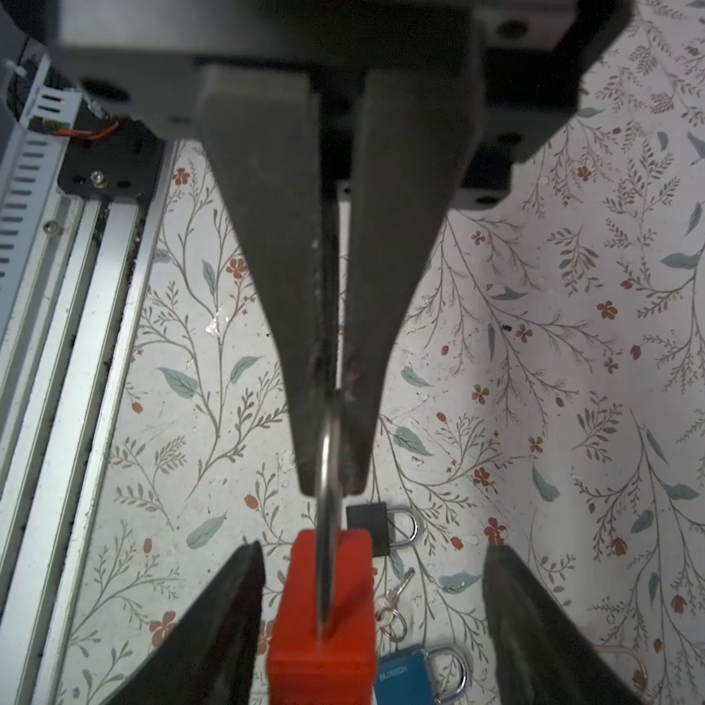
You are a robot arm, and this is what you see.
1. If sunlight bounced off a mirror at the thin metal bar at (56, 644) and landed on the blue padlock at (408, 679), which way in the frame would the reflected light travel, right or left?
right
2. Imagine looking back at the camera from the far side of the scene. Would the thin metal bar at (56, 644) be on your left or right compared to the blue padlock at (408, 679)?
right
